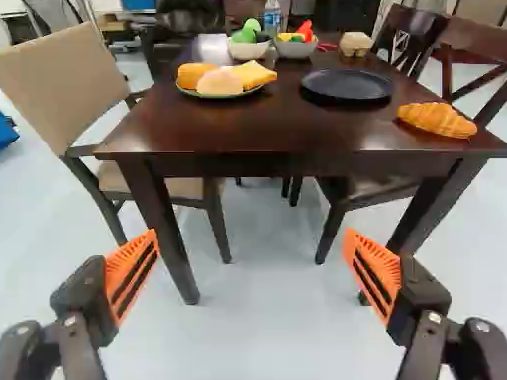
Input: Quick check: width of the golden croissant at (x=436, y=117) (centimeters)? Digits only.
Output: 6.1
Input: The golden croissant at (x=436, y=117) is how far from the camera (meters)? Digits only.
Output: 0.459
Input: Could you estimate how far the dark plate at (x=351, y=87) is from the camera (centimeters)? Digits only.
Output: 66.7
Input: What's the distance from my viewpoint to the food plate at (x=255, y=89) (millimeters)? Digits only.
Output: 634
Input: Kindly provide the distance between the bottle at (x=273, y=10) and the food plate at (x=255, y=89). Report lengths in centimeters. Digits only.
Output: 49.3
